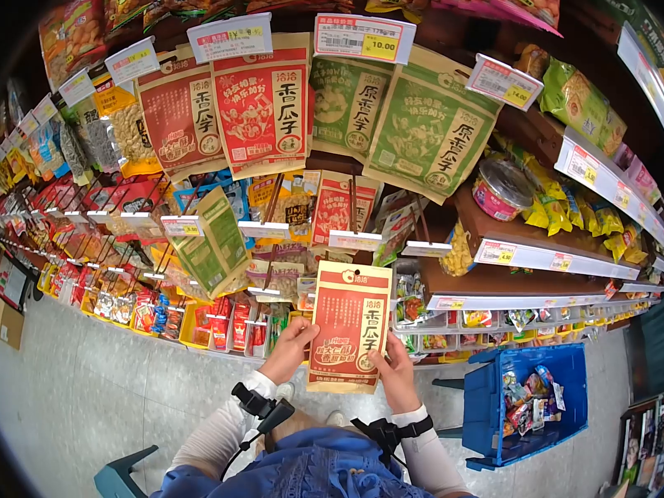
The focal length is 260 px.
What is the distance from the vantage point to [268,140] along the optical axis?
345 millimetres

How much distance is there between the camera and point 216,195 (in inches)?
18.39

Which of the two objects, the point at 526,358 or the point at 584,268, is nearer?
the point at 584,268

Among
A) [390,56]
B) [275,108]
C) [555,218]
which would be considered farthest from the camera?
[555,218]

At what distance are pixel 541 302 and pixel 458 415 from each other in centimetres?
98.0

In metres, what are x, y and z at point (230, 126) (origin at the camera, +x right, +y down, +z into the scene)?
(-0.147, -0.174, 0.312)

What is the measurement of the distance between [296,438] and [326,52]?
0.564m

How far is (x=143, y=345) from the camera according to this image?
1150 millimetres

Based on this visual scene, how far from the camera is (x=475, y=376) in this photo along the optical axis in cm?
76.0

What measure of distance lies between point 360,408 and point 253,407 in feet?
3.414

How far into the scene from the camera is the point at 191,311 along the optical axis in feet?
3.712

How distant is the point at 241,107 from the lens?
290mm

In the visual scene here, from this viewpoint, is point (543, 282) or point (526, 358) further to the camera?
point (526, 358)

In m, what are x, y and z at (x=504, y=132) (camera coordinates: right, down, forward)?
(0.363, -0.255, 0.408)

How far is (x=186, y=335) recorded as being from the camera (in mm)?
1065

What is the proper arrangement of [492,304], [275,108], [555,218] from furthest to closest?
1. [492,304]
2. [555,218]
3. [275,108]

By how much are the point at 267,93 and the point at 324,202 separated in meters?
0.312

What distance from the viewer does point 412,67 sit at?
0.913 ft

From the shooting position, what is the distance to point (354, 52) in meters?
0.173

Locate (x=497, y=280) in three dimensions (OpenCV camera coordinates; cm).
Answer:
(42.3, 7.8, 54.9)

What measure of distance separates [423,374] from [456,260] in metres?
1.010

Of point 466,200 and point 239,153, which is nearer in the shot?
point 239,153

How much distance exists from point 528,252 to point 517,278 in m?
0.281
